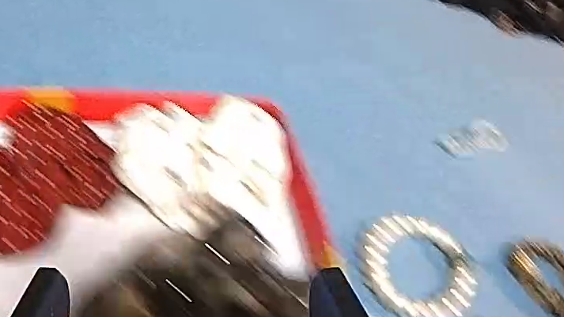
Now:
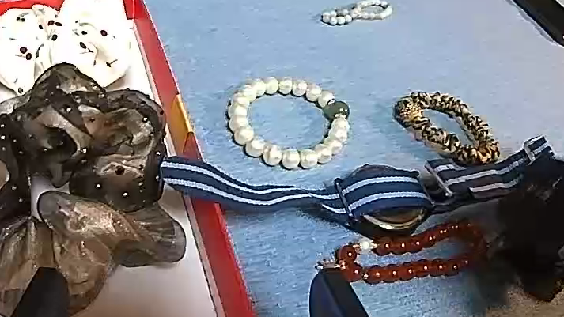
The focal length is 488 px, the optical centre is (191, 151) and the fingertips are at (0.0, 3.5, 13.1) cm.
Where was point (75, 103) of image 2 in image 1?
[257, 274]
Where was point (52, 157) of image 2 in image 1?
out of view
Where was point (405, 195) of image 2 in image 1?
out of view
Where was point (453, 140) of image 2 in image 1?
[555, 293]
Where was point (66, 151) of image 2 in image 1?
out of view
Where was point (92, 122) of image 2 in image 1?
[276, 299]
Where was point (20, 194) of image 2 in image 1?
out of view
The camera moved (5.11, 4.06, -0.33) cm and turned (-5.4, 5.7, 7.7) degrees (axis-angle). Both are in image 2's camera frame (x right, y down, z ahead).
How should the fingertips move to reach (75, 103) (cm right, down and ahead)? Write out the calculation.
In image 1: (257, 274)
Lens distortion: small
Corrected for the turn = (257, 274) rotated by (5.4, -5.7, -7.7) degrees = (220, 219)
Parallax in x = 220 - 75 = 145 px
Pixels from centre = 220 - 191 = 29 px
Depth = (focal length × move right - pixels from centre × move ahead) / parallax = (488 × 5.11 - 29 × (-0.33)) / 145 = (2493.68 - (-9.57)) / 145 = 2503.25 / 145 = 17.3 cm
Right of the camera = (x - centre x) × depth / focal length = (75 - 191) × 17.3 / 488 = -4.1 cm
Down from the camera = (y - centre y) × depth / focal length = (103 - 151) × 17.3 / 488 = -1.7 cm
Offset = (right, down, depth) - fingertips = (-4.1, -1.7, 17.3) - (0.0, 3.5, 13.1) = (-4.1, -5.2, 4.2) cm
Between the fingers? no
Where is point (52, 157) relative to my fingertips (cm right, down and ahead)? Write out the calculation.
In image 1: out of view, so can't triangulate
Estimated depth ≈ 16.6 cm
Right of the camera ≈ -4.9 cm
Down from the camera ≈ 0.2 cm
Offset = (right, down, depth) - fingertips = (-4.9, 0.2, 16.6) - (0.0, 3.5, 13.1) = (-4.9, -3.3, 3.5) cm
Between the fingers? no
